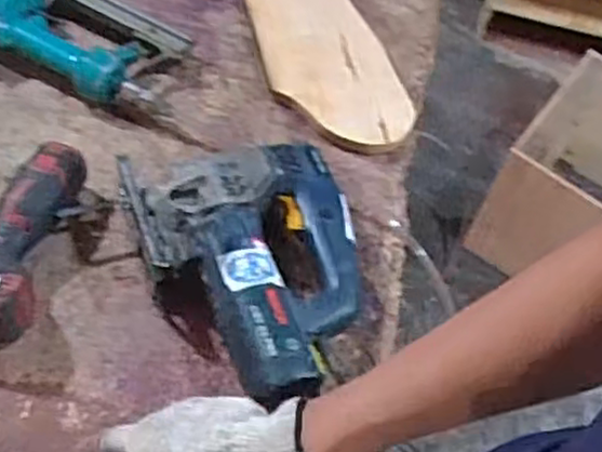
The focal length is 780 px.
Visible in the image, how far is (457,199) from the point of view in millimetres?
1749

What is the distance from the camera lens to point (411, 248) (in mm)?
784

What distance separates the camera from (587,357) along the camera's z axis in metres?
0.459

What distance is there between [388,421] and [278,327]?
186 mm

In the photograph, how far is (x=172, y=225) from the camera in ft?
2.250

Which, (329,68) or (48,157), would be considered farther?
(329,68)

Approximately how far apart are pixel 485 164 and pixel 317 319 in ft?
4.589

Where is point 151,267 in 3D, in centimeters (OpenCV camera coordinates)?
(-12.9, 3.6, 67.3)

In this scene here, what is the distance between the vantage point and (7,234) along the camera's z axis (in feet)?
2.193

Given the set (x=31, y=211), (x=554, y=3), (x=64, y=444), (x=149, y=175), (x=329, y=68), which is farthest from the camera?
(x=554, y=3)

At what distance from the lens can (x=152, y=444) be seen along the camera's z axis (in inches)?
19.63

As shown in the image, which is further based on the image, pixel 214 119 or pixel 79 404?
pixel 214 119

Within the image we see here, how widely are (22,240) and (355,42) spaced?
46.7 centimetres

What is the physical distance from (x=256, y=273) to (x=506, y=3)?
1569 millimetres

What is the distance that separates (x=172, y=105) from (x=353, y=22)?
27.2cm

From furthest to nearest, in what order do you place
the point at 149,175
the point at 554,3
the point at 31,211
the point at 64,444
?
1. the point at 554,3
2. the point at 149,175
3. the point at 31,211
4. the point at 64,444

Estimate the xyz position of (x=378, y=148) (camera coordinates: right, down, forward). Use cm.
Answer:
(8.3, -8.3, 83.7)

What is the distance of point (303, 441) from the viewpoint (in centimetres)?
47.7

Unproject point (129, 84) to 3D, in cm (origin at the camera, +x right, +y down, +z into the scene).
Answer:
(-18.2, -14.9, 81.5)

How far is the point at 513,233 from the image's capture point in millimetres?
1632

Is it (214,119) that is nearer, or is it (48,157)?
(48,157)

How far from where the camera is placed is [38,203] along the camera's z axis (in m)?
0.687

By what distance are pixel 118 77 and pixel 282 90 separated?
0.604 feet
